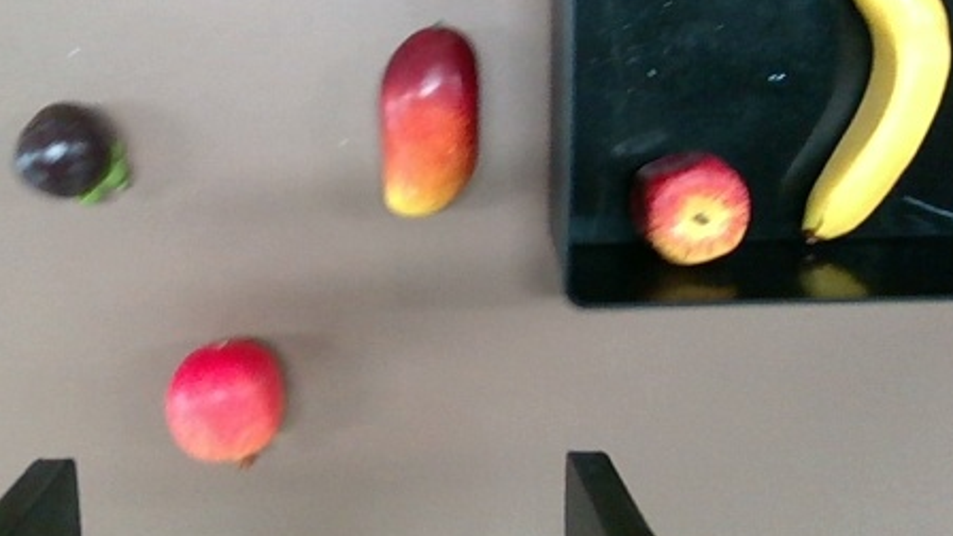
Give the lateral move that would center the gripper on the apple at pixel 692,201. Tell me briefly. Roughly 20.1 cm to the right.
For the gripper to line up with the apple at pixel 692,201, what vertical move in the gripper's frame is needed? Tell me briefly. 0.9 cm up.
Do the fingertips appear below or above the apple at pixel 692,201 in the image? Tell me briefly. The fingertips appear below the apple at pixel 692,201 in the image.
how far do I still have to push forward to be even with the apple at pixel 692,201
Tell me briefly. Estimated 34.1 cm.
